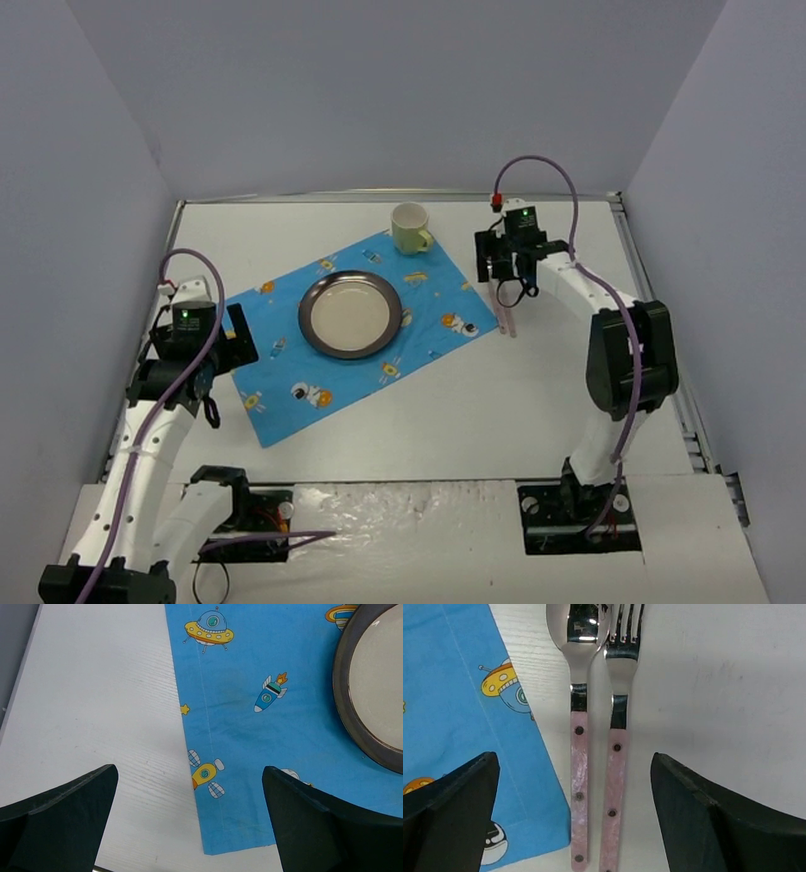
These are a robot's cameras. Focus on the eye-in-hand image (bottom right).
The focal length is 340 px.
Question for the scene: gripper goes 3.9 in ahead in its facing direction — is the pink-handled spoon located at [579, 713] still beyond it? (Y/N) N
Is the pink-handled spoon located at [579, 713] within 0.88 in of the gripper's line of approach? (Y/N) N
